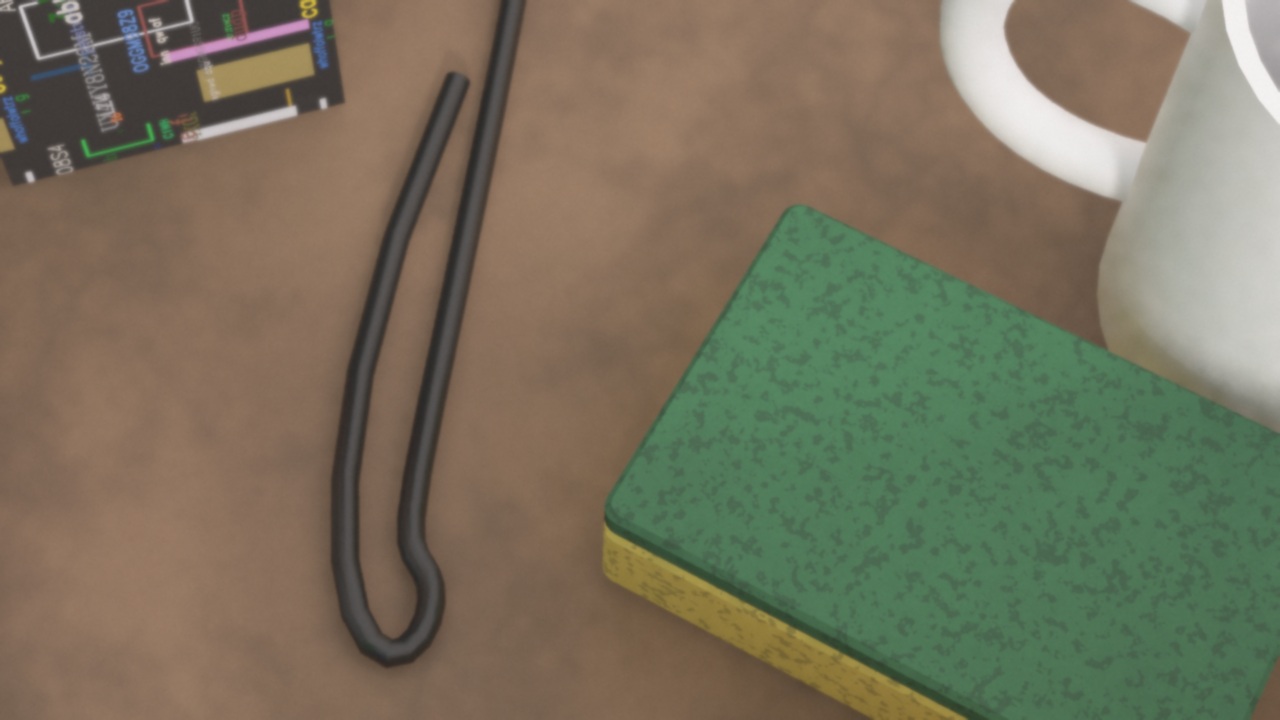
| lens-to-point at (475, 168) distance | 388 millimetres |
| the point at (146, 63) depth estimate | 371 millimetres |
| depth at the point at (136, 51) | 367 millimetres |
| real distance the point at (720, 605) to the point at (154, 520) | 90 millimetres |
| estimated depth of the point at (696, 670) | 353 millimetres |
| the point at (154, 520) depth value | 362 millimetres |
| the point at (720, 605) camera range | 343 millimetres |
